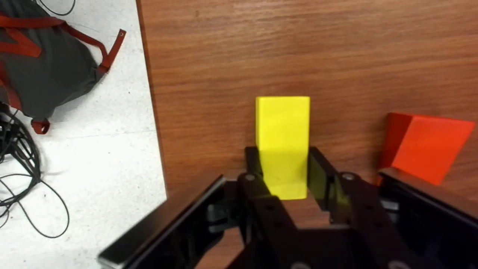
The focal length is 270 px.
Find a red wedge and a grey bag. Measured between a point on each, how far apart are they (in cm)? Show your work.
Red wedge: at (429, 146), depth ≈ 14.0 cm
Grey bag: at (60, 67), depth ≈ 80.0 cm
Gap across the image ≈ 65.1 cm
Depth gap = 80.0 - 14.0 = 66.0 cm
Distance = √(gap across the image² + depth gap²) = √(65.1² + 66.0²) = 92.7 cm
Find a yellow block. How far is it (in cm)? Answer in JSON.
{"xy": [283, 136], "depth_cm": 15.9}
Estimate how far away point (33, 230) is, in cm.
107.1
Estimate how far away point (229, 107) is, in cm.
16.9
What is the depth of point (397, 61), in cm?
15.5
